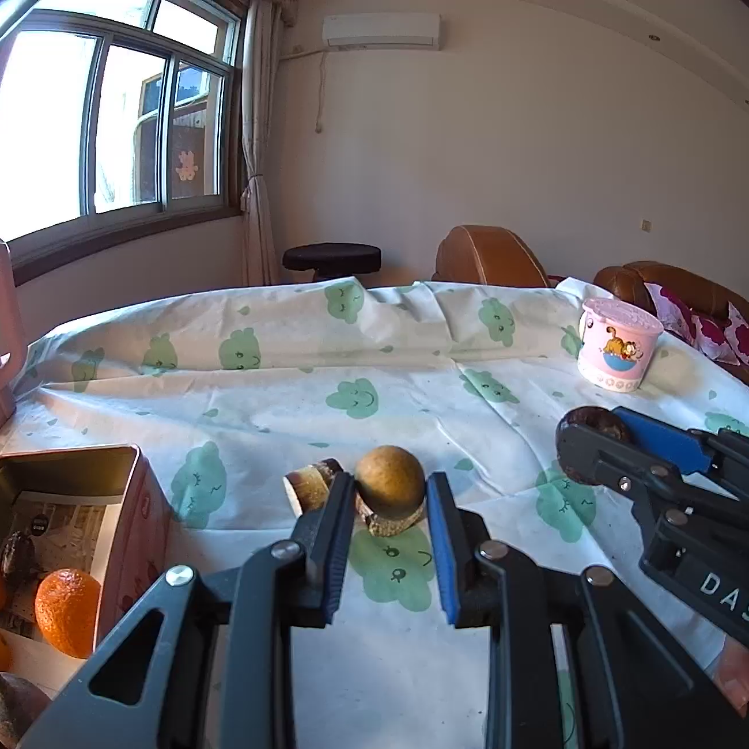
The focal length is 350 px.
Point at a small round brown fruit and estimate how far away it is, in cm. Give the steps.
Pixel: (388, 474)
Edge pixels: (375, 448), (408, 516)
Size in the image = √((408 − 375)² + (516 − 448)²) = 76 px
Physical size ≈ 2.6 cm
Depth = focal length × physical size / size in the image = 350 × 2.6 / 76 = 12.0 cm
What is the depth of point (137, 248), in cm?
112.2
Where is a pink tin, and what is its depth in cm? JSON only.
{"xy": [619, 334], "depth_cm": 30.7}
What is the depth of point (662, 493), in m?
0.078
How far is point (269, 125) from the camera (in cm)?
170.3
